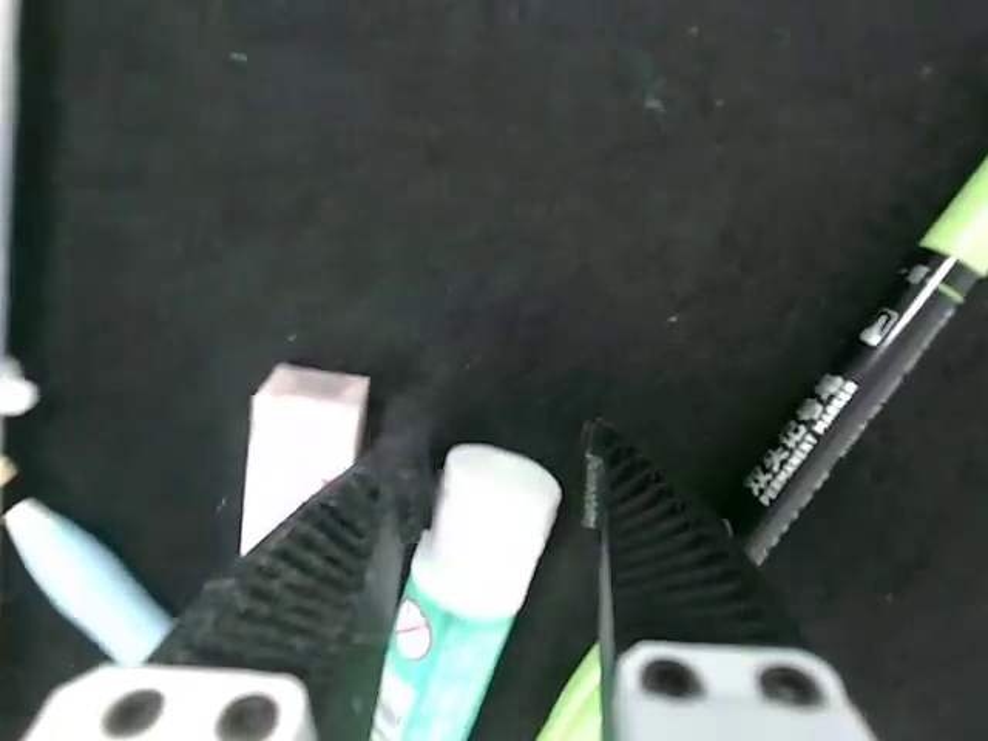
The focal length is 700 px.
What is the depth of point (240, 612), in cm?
9.0
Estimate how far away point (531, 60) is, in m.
0.108
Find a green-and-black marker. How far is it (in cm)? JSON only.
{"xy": [865, 372], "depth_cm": 11.7}
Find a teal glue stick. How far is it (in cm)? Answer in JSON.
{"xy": [471, 547], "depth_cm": 12.0}
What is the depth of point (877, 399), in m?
0.116
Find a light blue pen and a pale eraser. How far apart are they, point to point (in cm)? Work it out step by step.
Light blue pen: at (85, 579), depth ≈ 13.3 cm
Pale eraser: at (301, 440), depth ≈ 11.8 cm
Offset in the image plane ≈ 5.3 cm
Depth offset = 13.3 - 11.8 = 1.5 cm
Total distance = sqrt(offset in the image plane^2 + depth offset^2) = sqrt(5.3^2 + 1.5^2) = 5.5 cm
